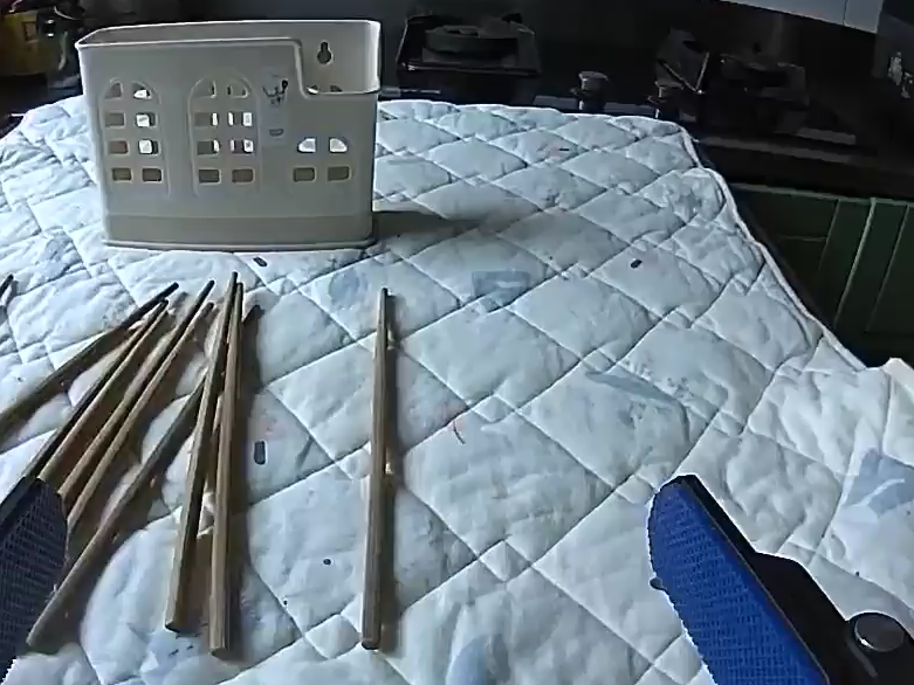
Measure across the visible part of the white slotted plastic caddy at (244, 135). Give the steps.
True size ≈ 18.4 cm
Endpoints: (91, 135), (373, 135)
Size in the image = 373 - 91 = 282 px
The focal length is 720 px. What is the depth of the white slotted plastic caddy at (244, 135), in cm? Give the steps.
Distance = focal length × true size / size in the image = 720 × 18.4 / 282 = 47.0 cm
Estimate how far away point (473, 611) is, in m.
0.241
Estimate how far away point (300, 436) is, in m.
0.324
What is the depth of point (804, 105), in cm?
90.1
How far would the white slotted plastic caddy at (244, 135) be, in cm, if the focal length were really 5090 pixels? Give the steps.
Distance = focal length × true size / size in the image = 5090 × 18.4 / 282 = 332.1 cm
